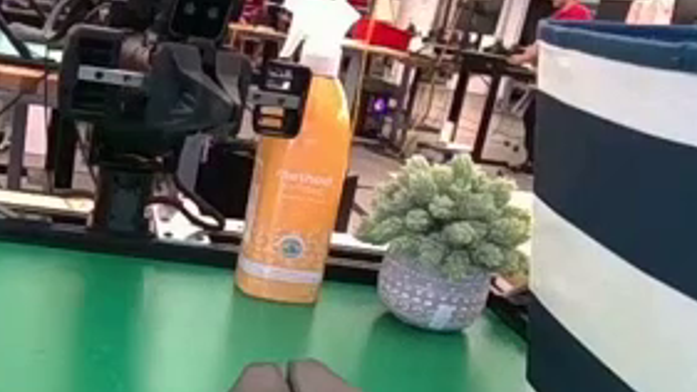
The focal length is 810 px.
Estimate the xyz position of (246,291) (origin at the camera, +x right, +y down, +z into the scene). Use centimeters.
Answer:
(-9.0, 8.4, 70.2)

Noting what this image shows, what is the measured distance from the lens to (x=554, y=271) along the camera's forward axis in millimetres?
531

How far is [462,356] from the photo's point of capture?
0.67m

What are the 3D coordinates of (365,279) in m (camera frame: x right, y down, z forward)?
(0.015, 0.084, 0.818)

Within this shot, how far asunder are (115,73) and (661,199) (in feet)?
1.19

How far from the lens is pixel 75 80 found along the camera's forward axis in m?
0.56

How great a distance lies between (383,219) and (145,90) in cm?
24.6

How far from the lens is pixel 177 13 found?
0.60 meters

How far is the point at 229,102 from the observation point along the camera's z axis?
22.00 inches

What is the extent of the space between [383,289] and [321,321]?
7.8 centimetres

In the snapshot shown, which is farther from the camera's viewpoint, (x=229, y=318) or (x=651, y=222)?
(x=229, y=318)

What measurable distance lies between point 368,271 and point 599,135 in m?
0.39

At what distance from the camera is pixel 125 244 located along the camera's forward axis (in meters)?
0.74

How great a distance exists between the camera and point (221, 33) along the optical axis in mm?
609

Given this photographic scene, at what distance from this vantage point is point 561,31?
1.666 ft

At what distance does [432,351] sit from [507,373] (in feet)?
0.19

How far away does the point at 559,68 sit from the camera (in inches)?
20.13

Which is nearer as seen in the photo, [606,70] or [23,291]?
[606,70]

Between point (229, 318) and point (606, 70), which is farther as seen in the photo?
point (229, 318)

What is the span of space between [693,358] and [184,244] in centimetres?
48.4

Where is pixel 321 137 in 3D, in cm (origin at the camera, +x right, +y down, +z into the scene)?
(-2.5, -4.6, 66.7)
